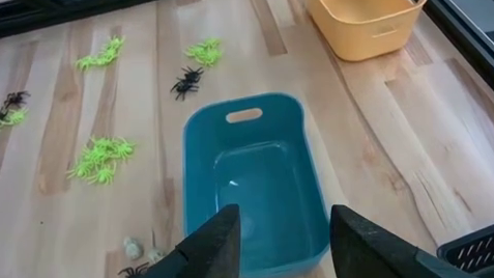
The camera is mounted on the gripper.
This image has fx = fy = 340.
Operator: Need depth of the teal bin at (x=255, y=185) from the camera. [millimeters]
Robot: About 312 mm
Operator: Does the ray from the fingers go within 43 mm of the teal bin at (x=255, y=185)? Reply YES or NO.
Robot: NO
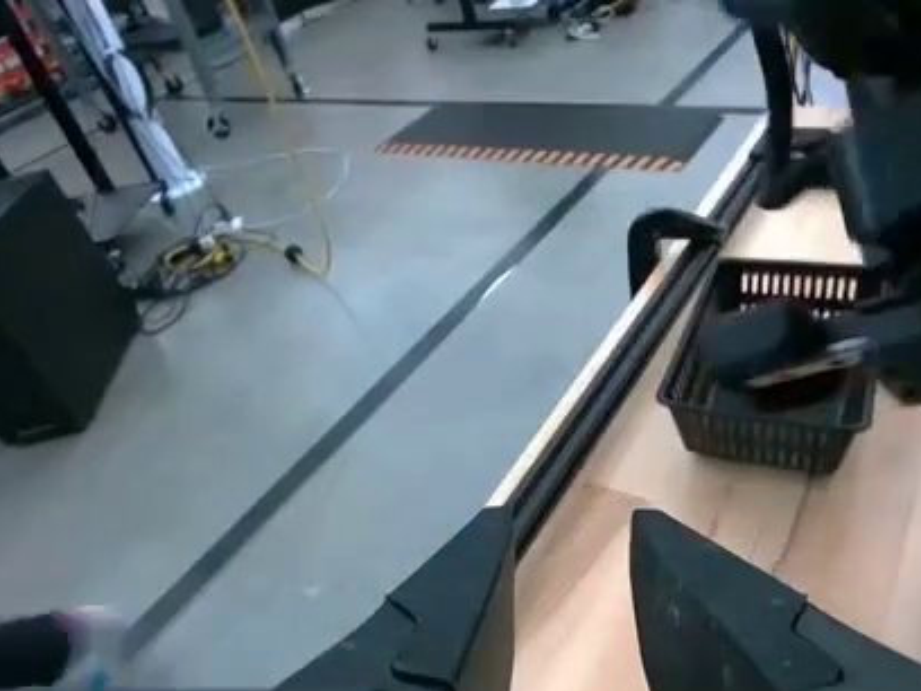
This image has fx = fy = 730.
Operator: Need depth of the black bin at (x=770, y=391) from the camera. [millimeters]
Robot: About 294 mm
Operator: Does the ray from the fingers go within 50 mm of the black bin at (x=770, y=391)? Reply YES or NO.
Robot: NO
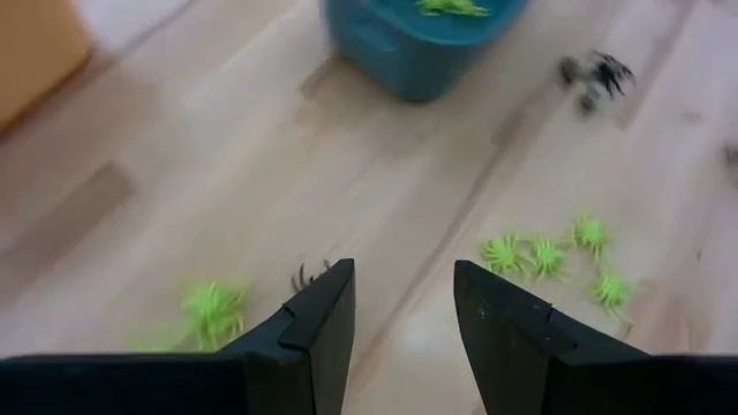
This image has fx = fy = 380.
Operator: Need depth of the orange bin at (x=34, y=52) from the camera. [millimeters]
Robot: About 176 mm
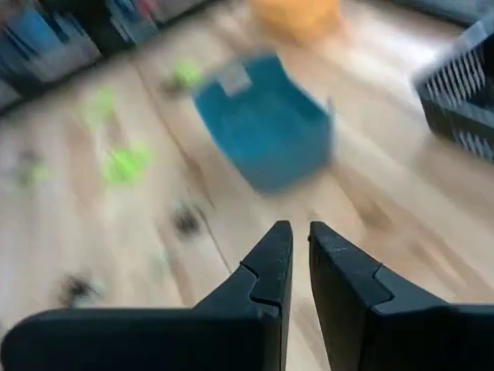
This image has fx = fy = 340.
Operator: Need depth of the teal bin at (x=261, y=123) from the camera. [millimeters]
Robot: About 357 mm
